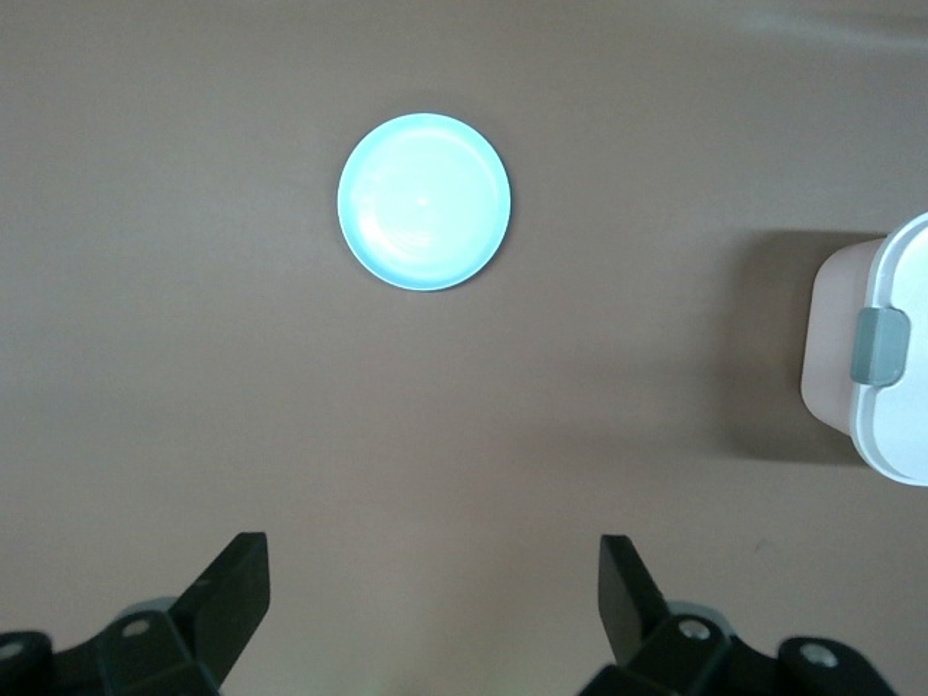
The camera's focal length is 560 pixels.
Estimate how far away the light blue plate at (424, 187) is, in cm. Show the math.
True size ≈ 18.5 cm
Edges: (424, 113), (424, 290)
Size in the image = 290 − 113 = 177 px
Distance from the camera = focal length × true size ÷ size in the image = 560 × 18.5 ÷ 177 = 58.5 cm
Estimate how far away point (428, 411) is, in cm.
64.3
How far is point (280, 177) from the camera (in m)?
0.616
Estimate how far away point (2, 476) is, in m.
0.669
